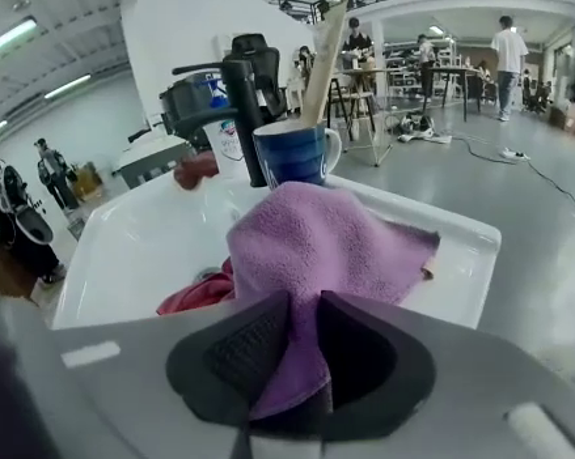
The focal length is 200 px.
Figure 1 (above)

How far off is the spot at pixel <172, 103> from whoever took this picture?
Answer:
Around 221.4 cm.
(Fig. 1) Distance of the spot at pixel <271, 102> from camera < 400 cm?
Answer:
Yes.
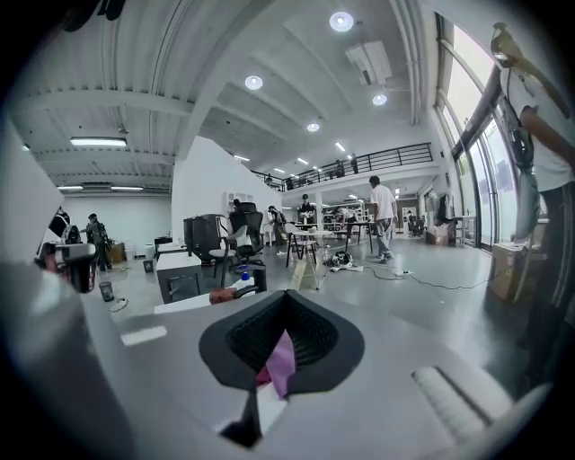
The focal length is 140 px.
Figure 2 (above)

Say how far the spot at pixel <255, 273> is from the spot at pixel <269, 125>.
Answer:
Around 750.5 cm.
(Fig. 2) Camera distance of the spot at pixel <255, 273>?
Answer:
Around 39.7 cm.
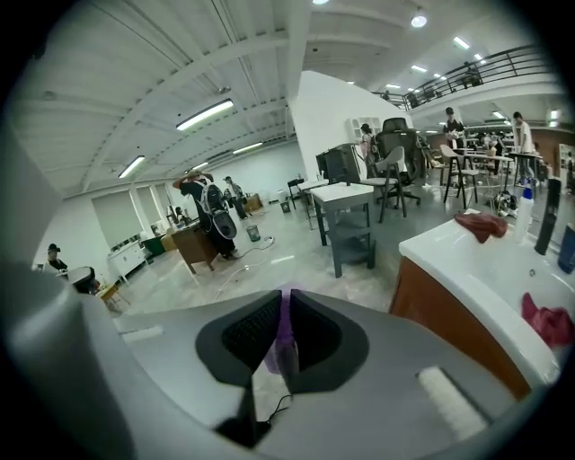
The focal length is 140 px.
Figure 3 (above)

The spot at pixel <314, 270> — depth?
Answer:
Around 139.7 cm.
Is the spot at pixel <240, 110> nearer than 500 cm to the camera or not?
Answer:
Yes.
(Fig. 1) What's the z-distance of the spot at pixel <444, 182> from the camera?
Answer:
Around 96.2 cm.
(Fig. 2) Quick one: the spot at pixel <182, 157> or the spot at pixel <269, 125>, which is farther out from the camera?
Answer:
The spot at pixel <269, 125>.
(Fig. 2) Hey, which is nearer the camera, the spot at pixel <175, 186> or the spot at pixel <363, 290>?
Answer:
The spot at pixel <363, 290>.
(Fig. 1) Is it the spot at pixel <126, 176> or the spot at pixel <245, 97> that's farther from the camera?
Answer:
The spot at pixel <126, 176>.
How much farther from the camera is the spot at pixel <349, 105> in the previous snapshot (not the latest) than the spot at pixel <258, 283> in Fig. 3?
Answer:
270.0 cm.
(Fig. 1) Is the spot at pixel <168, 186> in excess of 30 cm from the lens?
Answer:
Yes.
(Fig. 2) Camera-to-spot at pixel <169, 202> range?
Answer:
Around 430.1 cm.
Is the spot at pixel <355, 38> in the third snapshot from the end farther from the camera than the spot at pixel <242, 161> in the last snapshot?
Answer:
No.
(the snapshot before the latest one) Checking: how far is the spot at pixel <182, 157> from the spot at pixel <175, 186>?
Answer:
Around 65.9 cm.
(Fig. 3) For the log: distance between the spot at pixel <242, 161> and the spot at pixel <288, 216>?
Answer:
Around 288.1 cm.
